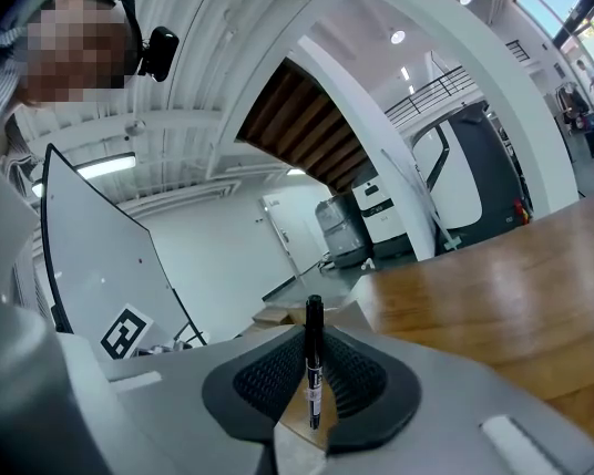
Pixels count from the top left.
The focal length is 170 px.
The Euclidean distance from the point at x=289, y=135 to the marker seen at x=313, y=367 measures 2.6 m.
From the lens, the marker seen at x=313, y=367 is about 0.1 m away.
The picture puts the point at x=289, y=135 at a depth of 2.2 m.
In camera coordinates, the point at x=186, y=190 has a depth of 2.4 m.
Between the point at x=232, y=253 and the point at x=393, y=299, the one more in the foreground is the point at x=393, y=299.
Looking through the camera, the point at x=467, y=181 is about 0.8 m away.
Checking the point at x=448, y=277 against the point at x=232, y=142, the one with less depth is the point at x=448, y=277.
